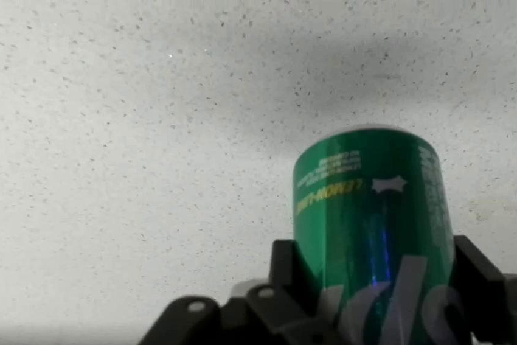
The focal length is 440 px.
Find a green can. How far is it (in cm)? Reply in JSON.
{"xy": [374, 239], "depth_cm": 13.5}
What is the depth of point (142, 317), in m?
0.557
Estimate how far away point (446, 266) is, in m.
0.138
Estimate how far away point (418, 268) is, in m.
0.132
